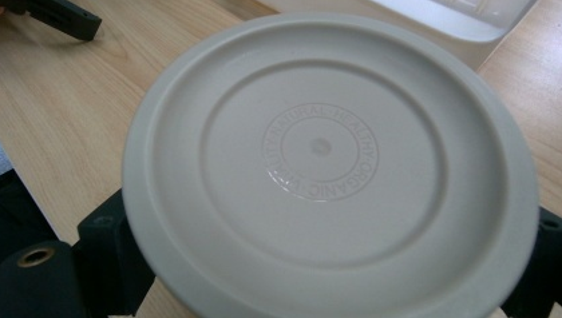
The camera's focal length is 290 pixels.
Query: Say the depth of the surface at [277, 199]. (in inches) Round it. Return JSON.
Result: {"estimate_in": 3}
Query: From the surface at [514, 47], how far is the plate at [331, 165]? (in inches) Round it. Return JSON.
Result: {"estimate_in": 10}
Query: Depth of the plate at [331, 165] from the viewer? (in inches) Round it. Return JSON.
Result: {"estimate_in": 3}
